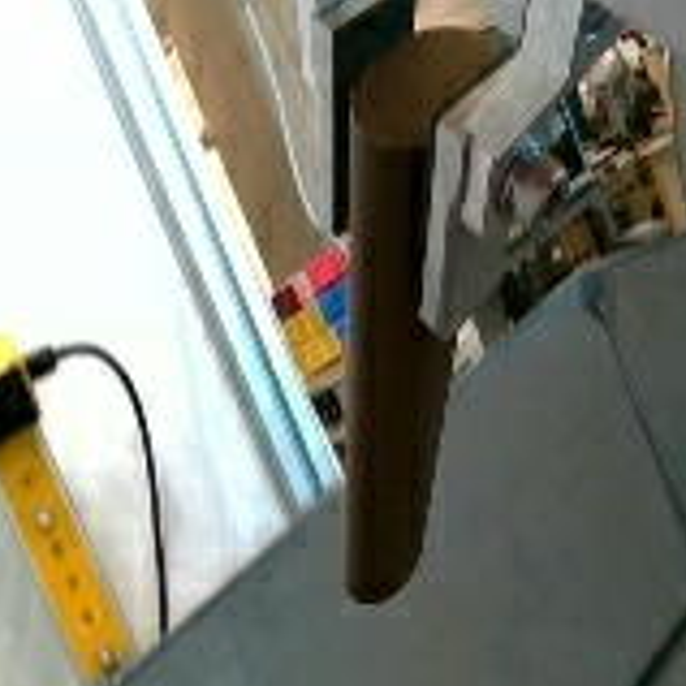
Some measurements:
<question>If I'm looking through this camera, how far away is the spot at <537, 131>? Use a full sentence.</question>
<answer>The z-distance from the camera to the spot at <537, 131> is 10 centimeters.</answer>
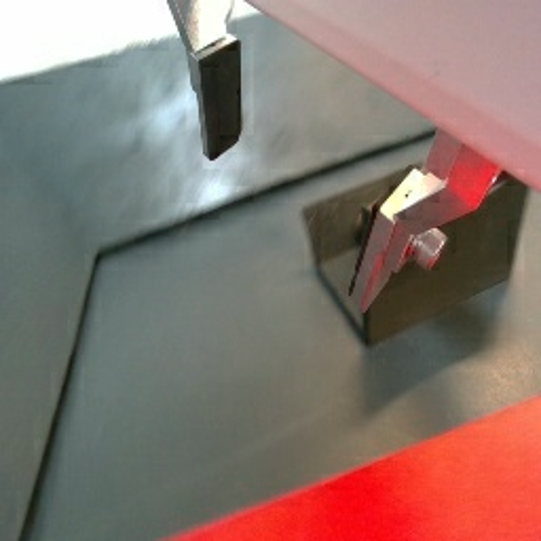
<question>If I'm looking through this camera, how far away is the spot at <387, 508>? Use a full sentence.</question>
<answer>The z-distance from the camera to the spot at <387, 508> is 10 centimeters.</answer>
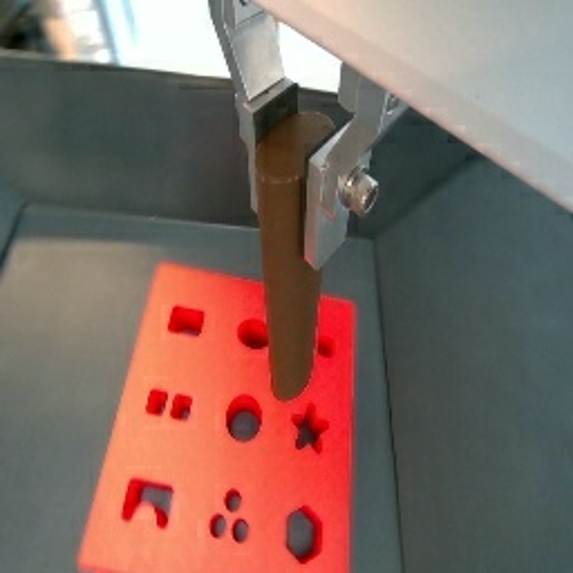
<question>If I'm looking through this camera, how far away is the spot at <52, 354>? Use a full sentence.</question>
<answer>The z-distance from the camera to the spot at <52, 354> is 40 centimeters.</answer>
